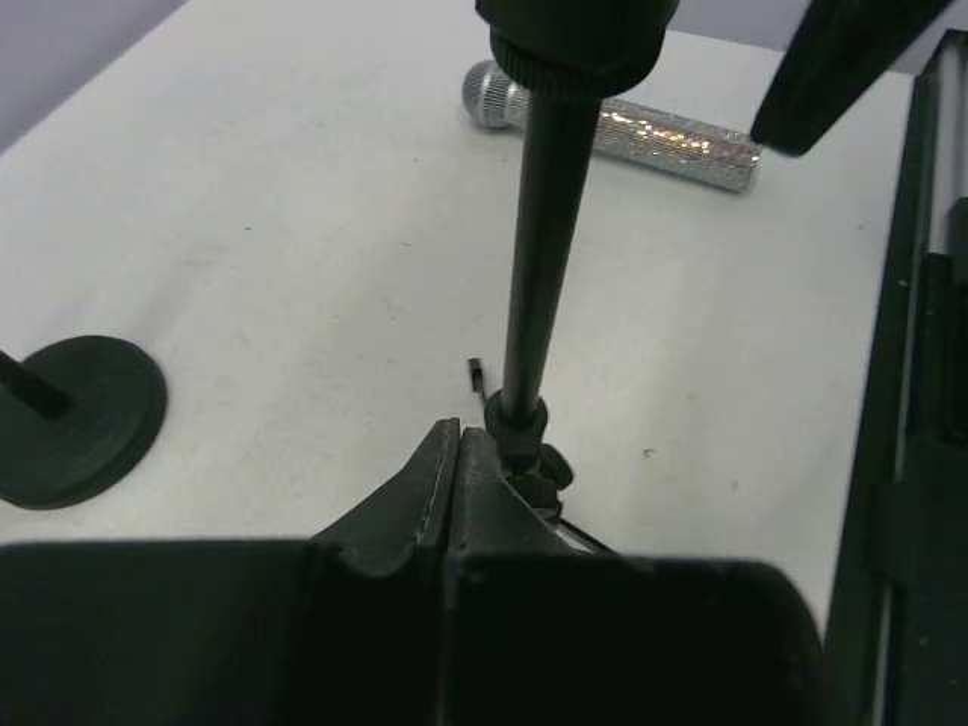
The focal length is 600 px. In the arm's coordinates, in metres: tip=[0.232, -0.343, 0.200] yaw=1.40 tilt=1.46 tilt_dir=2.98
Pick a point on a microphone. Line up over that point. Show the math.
Microphone: at (657, 139)
Spot straight below the gripper: (495, 598)
Gap right in the image ≈ 0.120 m
Gap up in the image ≈ 0.313 m
Image right, in the arm's axes = (cos(yaw), sin(yaw)) = (cos(1.40), sin(1.40)) = (0.170, 0.985)
Image up, in the arm's axes = (-sin(yaw), cos(yaw)) = (-0.985, 0.170)
Move = gap right × image right + gap up × image up = 0.120 × (0.170, 0.985) + 0.313 × (-0.985, 0.170) = (-0.288, 0.171) m
Goal = tip + move = (0.232, -0.343) + (-0.288, 0.171) = (-0.056, -0.172) m
Length of the move = √((-0.288)² + 0.171²) = 0.335 m
Lined up before the move (within 0.02 m)? 0.335 ≥ 0.02, so no
